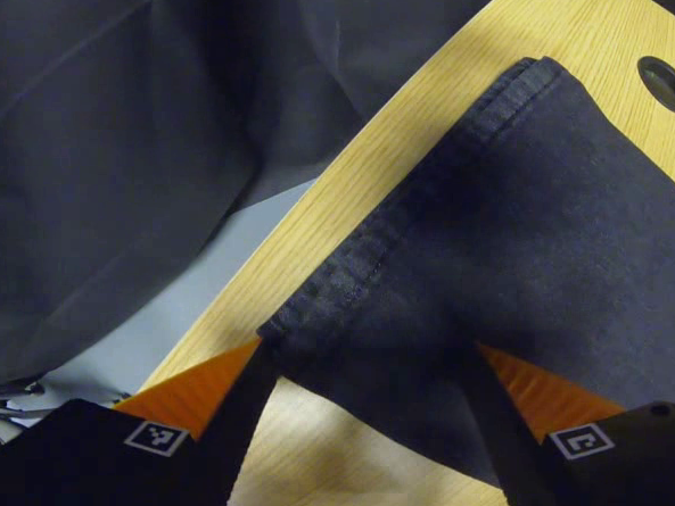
From the viewpoint of this photo, the spot at pixel 501,280 is 15.0 cm away.
The depth of the spot at pixel 474,173 is 15.8 cm.
The Euclidean distance from the spot at pixel 611,196 to the spot at pixel 574,200 measures 2.5 cm.
